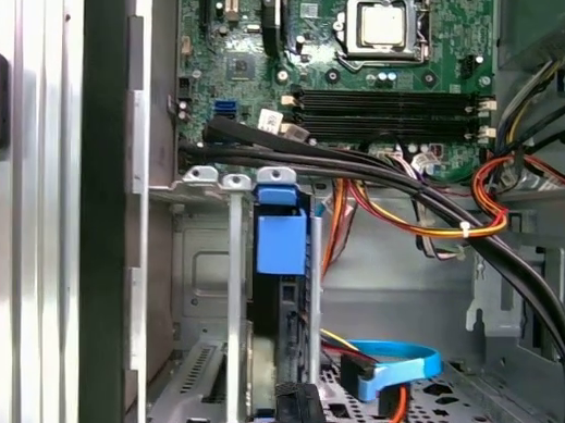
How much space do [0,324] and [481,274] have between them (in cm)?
37.8

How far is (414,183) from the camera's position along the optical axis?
275mm

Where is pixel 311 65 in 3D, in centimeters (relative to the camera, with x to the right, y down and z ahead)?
(2.3, -11.3, 34.0)

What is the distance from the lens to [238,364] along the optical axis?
0.646ft

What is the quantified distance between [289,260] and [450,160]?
0.204 m

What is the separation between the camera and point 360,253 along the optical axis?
35.3 cm

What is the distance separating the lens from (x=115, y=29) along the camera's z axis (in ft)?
0.589

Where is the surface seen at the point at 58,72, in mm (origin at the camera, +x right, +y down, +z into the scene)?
(-185, -115, 352)

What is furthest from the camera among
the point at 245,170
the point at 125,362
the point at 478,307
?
the point at 245,170

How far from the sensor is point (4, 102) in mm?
345

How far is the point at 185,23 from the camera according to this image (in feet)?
1.117

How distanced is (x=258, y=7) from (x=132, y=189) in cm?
22.1

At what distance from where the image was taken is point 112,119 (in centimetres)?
17.8

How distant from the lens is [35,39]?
1.157 ft

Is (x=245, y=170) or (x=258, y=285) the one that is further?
(x=245, y=170)

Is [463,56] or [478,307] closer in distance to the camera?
[478,307]

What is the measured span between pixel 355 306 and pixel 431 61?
0.203 m
